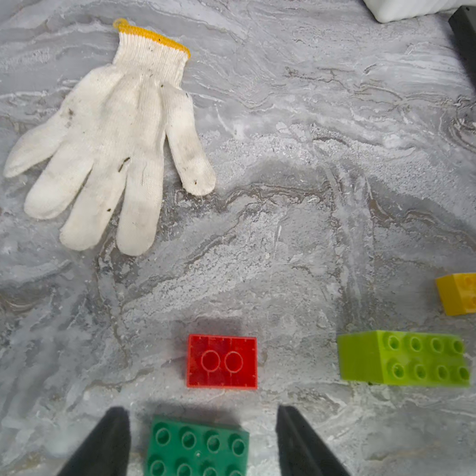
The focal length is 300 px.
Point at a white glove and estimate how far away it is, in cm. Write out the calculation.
Pixel: (128, 105)
Endpoints: (61, 231), (179, 86)
Size in pixels = √((179 − 61)² + (231 − 86)²) = 187 px
Actual size ≈ 16.0 cm
Depth = focal length × actual size ÷ size in pixels = 300 × 16.0 ÷ 187 = 25.7 cm
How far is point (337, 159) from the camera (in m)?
0.297
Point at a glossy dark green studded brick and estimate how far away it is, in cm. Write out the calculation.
Pixel: (197, 456)
Endpoints: (148, 448), (246, 460)
Size in pixels = √((246 − 148)² + (460 − 448)²) = 99 px
Actual size ≈ 6.3 cm
Depth = focal length × actual size ÷ size in pixels = 300 × 6.3 ÷ 99 = 19.1 cm
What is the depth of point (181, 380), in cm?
21.7
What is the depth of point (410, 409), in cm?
23.4
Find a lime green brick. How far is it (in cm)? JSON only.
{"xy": [386, 357], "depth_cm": 20.0}
